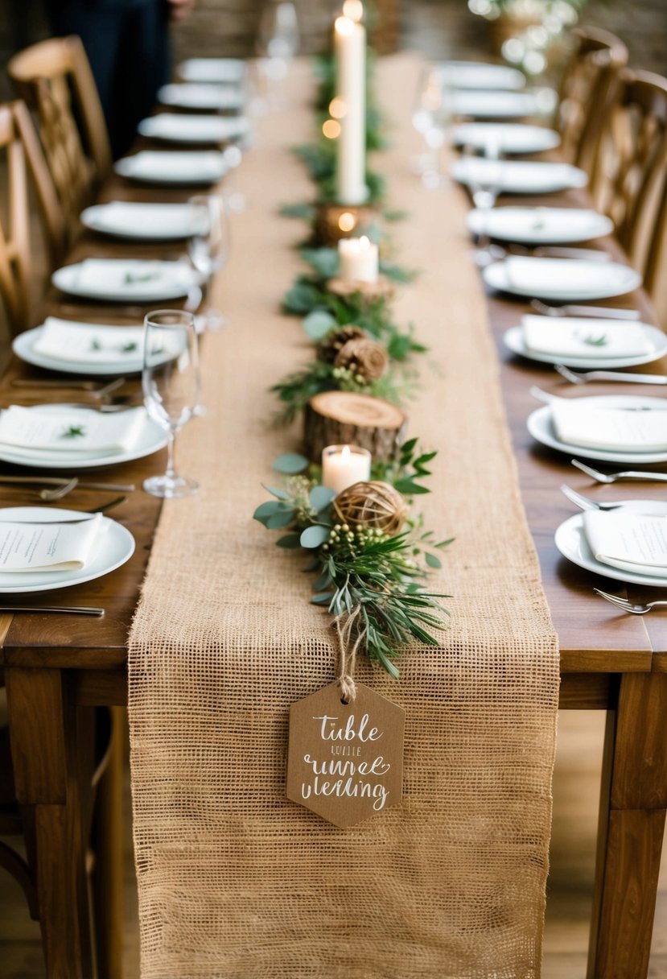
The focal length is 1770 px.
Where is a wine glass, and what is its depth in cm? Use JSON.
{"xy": [169, 388], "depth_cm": 216.8}
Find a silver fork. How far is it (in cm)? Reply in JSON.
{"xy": [584, 311], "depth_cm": 273.4}
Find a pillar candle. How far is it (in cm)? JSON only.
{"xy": [351, 111], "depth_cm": 289.3}
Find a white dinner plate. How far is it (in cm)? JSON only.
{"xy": [564, 278], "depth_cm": 283.2}
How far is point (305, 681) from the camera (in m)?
1.948
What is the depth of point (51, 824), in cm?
201.1
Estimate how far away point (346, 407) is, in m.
2.255
